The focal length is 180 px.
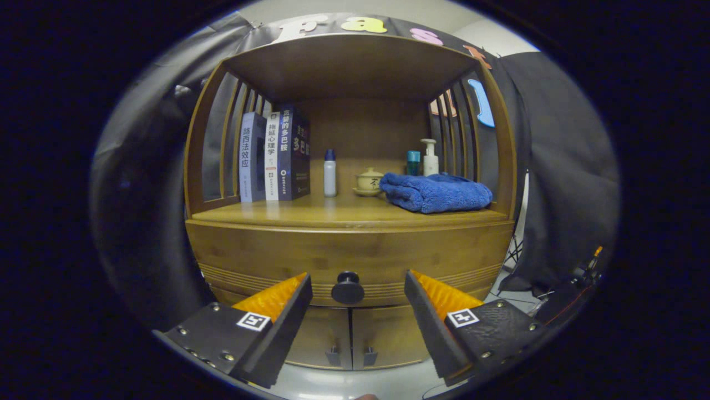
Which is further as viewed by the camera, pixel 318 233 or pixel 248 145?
pixel 248 145

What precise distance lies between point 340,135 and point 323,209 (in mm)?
349

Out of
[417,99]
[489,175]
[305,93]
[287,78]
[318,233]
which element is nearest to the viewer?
[318,233]

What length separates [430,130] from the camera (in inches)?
20.44

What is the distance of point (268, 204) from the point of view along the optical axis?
0.343 meters

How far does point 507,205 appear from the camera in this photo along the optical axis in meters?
0.234

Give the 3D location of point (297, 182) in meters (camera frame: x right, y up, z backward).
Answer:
(-0.156, 0.072, -0.435)

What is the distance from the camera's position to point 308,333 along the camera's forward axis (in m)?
0.243

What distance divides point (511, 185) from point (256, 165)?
0.530 m

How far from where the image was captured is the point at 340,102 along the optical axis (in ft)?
1.666

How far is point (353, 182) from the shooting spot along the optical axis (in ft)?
1.844

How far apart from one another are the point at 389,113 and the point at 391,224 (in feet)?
1.615

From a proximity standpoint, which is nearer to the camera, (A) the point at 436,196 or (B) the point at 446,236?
(B) the point at 446,236

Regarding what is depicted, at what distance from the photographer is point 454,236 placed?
0.707 feet

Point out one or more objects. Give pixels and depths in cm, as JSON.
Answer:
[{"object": "square marker tag", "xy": [253, 321], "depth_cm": 6.0}]

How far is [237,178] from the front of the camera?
0.355m

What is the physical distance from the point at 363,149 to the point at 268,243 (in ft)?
1.469

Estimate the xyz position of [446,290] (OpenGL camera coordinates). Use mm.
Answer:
(60, -65, -102)
